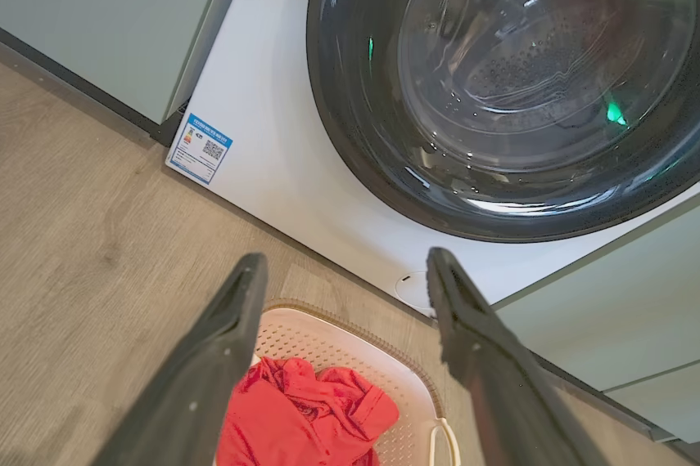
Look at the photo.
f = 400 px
**Question:** If you scatter-plot the objects' pixel coordinates on matplotlib's default y-up axes without inverting them, which of the white handle near (441, 426) or the washing machine sticker near (200, 148) is plotted lower?
**Answer:** the washing machine sticker

**Question:** Which side should I shove the washing machine sticker near (200, 148) from, right or left, so it slides out of the frame across the closer side edge?
**Answer:** right

**Question:** If a cover slid in from the right edge of the image, would the white handle near (441, 426) be hidden before or after the washing machine sticker near (200, 148)?
**Answer:** before

**Question:** If a waterline drawn on the image rose steadily from its bottom edge, which of the white handle near (441, 426) or the washing machine sticker near (200, 148) would it reach last?
**Answer:** the washing machine sticker

